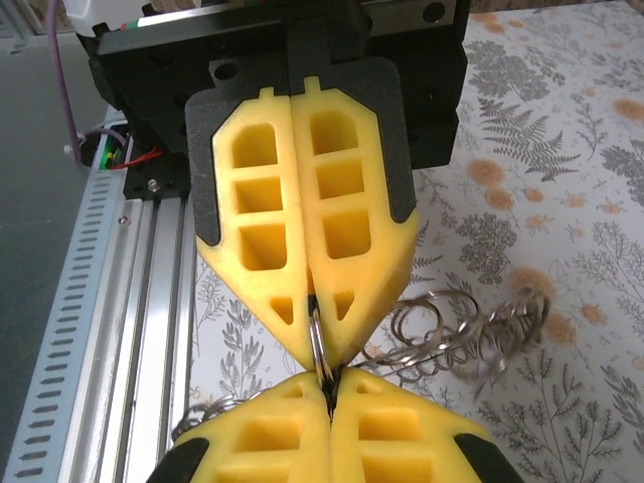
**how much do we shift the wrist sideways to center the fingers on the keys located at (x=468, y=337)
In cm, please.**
Right 12.3 cm.

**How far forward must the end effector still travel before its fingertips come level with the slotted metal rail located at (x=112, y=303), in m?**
0.234 m.

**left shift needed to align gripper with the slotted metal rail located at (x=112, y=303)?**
Yes.

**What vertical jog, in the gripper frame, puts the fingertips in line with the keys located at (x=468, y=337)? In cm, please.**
Down 14.4 cm.

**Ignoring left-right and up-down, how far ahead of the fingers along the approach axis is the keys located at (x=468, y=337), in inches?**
7.8 in.

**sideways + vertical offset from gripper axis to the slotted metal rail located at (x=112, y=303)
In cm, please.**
Left 19.6 cm; down 13.2 cm.

